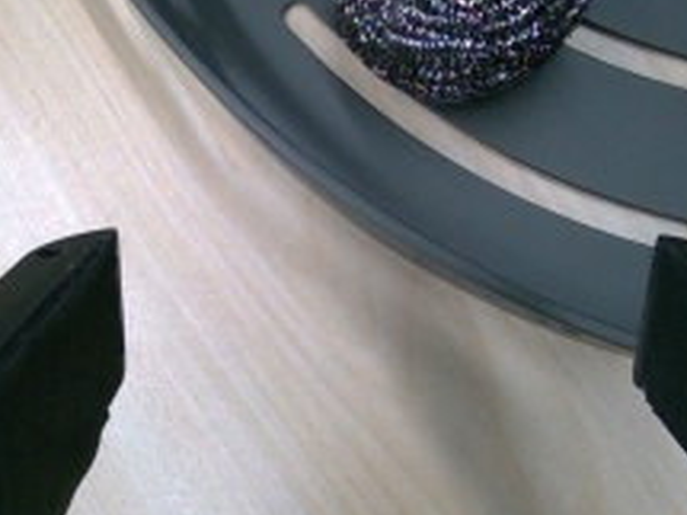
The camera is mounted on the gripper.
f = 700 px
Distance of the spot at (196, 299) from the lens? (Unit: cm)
roughly 17.8 centimeters
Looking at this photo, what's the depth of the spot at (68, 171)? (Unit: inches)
roughly 7.2 inches
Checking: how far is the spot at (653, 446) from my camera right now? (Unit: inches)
roughly 6.6 inches
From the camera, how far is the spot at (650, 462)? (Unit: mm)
roughly 168 millimeters
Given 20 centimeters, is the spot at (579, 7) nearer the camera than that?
yes
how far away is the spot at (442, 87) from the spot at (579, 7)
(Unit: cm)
roughly 3.3 centimeters
